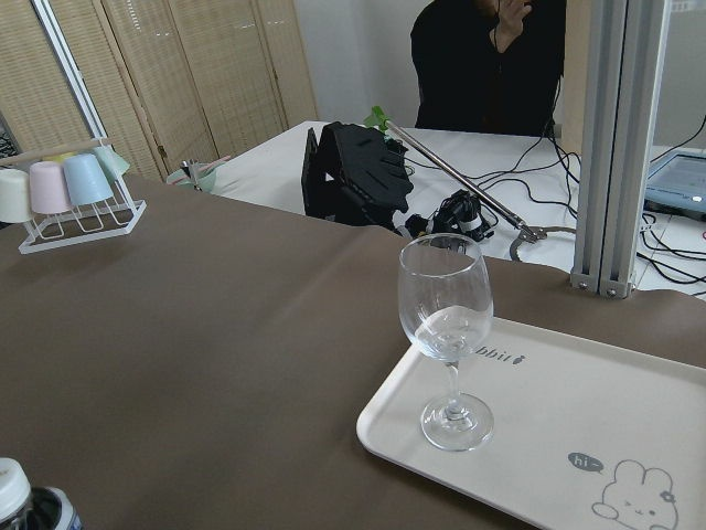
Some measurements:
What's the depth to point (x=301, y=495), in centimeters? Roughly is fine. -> 47 cm
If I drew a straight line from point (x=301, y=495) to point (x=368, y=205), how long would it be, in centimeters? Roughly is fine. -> 56 cm
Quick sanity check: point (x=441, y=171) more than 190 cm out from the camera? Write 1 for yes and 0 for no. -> 0
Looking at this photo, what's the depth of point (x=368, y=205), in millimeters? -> 926 mm
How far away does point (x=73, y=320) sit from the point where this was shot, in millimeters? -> 780 mm
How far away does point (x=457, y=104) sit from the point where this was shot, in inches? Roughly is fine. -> 61 in
